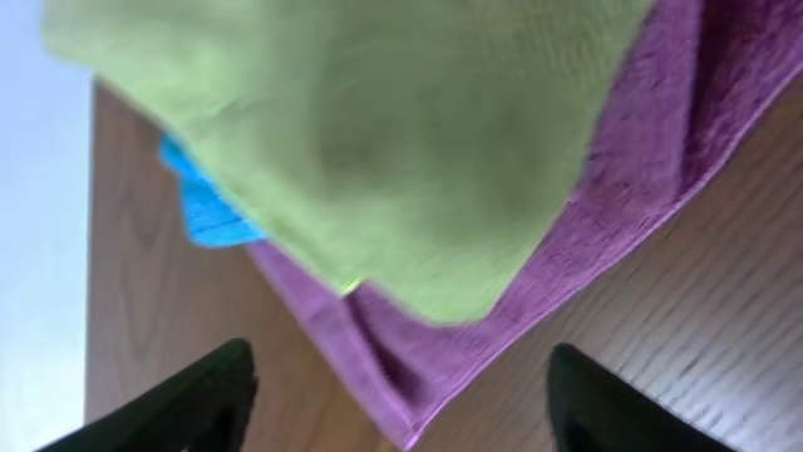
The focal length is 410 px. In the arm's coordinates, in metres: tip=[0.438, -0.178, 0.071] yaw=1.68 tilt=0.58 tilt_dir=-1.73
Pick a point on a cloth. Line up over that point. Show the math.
Cloth: at (715, 58)
Going straight down, the gripper lands at: (474, 298)
Error right in the picture ≈ 0.052 m
Error up in the picture ≈ 0.072 m
Picture right, in the arm's axes = (cos(yaw), sin(yaw)) = (cos(1.68), sin(1.68)) = (-0.109, 0.994)
Picture up, in the arm's axes = (-sin(yaw), cos(yaw)) = (-0.994, -0.109)
Move = error right × picture right + error up × picture up = 0.052 × (-0.109, 0.994) + 0.072 × (-0.994, -0.109) = (-0.077, 0.044) m
Target = tip + move = (0.438, -0.178) + (-0.077, 0.044) = (0.361, -0.134) m
Length of the move = √((-0.077)² + 0.044²) = 0.089 m
Lined up already (within 0.02 m)? 0.089 ≥ 0.02, so no
